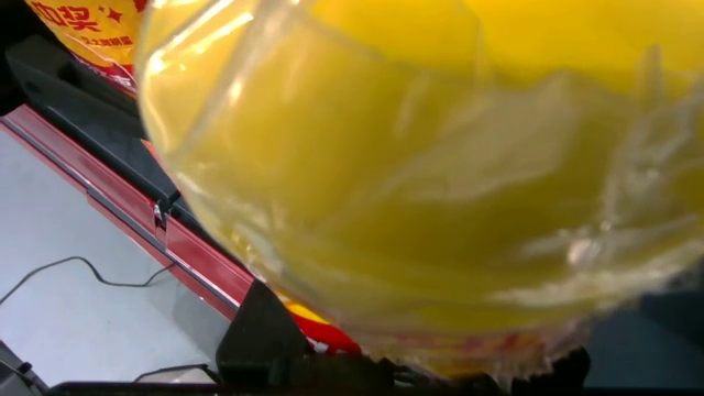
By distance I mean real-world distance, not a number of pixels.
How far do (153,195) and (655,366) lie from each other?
397mm

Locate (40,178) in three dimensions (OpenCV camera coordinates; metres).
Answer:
(-1.131, -0.075, 1.314)

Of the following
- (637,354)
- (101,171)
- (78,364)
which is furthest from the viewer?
(78,364)

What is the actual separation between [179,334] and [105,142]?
0.962 m

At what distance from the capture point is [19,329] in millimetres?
1116

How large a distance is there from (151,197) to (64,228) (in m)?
1.251

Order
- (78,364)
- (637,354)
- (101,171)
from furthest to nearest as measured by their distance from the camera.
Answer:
(78,364)
(101,171)
(637,354)

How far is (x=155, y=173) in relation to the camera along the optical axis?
1.021ft

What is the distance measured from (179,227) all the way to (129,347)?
1058 mm

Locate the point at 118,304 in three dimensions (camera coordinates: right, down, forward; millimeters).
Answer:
(-740, 332, 1148)

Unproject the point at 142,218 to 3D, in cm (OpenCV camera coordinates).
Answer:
(-18.3, 1.7, 31.7)

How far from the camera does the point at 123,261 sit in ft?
3.932

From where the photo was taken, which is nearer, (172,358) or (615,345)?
(615,345)

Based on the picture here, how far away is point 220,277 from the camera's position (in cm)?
28.8

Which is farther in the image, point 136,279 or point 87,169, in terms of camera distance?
point 136,279

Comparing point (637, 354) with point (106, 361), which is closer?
point (637, 354)

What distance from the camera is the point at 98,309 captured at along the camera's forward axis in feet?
3.742

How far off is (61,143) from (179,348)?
0.943 metres

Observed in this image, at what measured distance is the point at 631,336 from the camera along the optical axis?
10.27 inches

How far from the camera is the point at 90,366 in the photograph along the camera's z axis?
1.078 meters

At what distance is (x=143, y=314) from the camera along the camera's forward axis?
1.135 m

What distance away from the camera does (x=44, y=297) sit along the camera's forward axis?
1154 mm

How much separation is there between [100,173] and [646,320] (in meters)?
0.457
